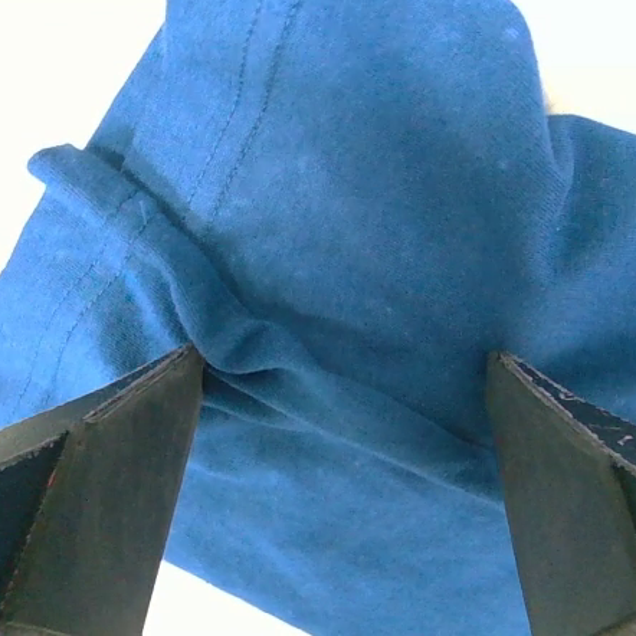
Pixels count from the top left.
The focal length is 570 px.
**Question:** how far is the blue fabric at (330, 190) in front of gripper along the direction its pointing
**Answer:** 0.021 meters

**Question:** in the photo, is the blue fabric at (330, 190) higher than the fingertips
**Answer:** yes

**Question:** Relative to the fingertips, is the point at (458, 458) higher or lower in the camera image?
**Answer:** lower

